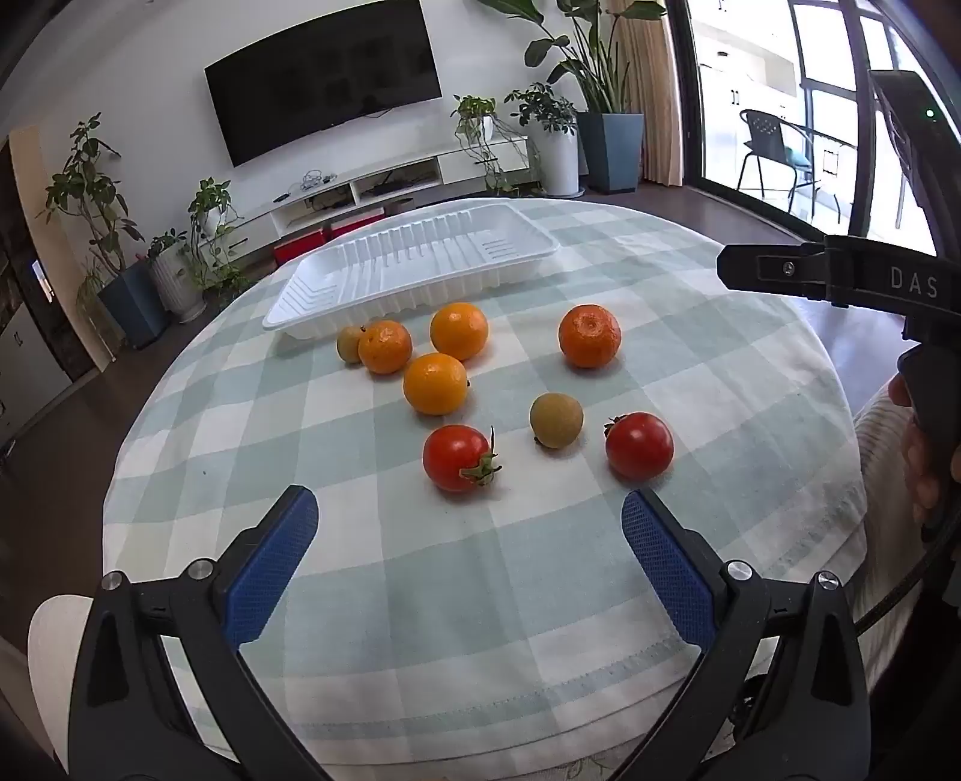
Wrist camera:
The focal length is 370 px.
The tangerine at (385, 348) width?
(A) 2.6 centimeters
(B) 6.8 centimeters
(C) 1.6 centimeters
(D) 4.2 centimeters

D

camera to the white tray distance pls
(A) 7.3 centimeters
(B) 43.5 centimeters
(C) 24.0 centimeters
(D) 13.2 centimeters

B

